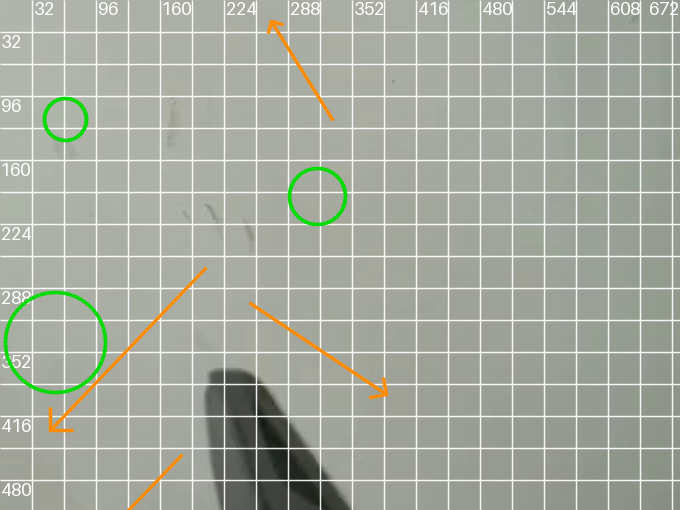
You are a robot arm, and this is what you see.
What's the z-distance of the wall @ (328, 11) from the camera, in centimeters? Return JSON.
{"answer_cm": 44.0}
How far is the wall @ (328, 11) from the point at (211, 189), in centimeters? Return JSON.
{"answer_cm": 10.5}
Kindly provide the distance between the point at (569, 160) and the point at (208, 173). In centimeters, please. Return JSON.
{"answer_cm": 17.2}
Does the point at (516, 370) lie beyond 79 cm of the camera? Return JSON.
{"answer": false}
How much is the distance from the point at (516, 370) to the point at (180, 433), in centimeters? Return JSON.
{"answer_cm": 18.2}
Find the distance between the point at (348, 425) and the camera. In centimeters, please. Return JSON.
{"answer_cm": 49.8}
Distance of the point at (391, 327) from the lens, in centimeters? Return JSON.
{"answer_cm": 48.4}
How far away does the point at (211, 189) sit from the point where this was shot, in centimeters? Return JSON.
{"answer_cm": 45.9}
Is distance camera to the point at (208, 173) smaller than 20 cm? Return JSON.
{"answer": false}
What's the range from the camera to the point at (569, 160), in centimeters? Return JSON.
{"answer_cm": 46.5}
